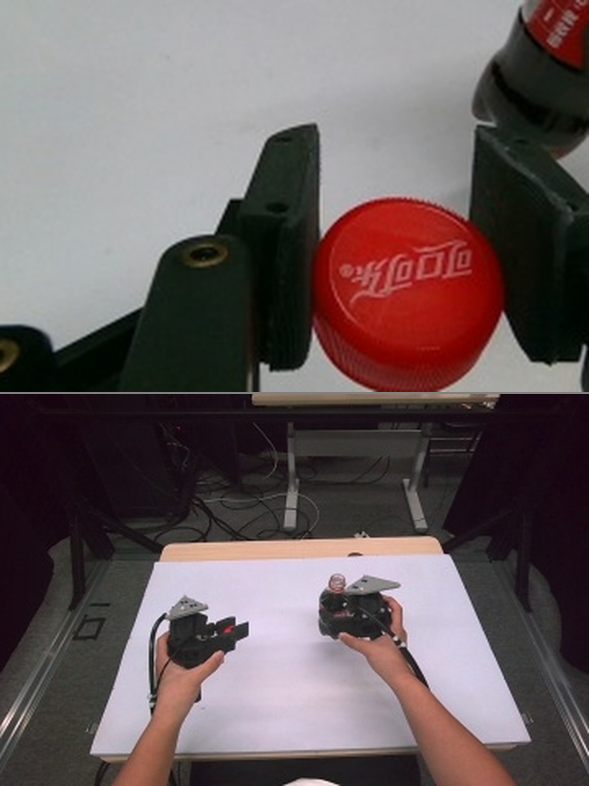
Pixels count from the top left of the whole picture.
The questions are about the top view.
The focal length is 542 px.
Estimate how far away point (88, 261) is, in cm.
23.9
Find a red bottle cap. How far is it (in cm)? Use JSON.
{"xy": [405, 291], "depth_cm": 8.6}
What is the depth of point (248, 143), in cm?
30.5
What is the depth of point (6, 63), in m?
0.294
